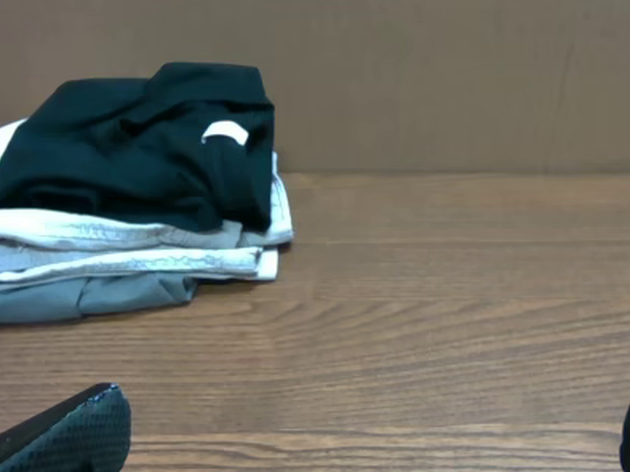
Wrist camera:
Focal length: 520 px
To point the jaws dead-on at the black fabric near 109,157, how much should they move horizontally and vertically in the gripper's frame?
Left: 0.211 meters, down: 0.054 meters
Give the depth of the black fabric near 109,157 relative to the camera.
0.403 meters
